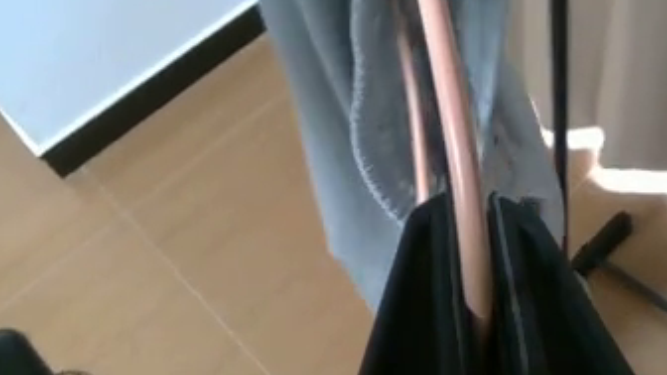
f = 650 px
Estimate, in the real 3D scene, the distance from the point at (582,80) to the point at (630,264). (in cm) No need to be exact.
34 cm
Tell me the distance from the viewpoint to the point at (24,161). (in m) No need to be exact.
1.89 m
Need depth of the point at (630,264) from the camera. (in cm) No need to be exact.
106 cm
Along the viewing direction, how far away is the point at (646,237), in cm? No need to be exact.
108 cm
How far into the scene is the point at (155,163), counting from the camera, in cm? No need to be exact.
170 cm
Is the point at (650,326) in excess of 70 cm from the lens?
yes
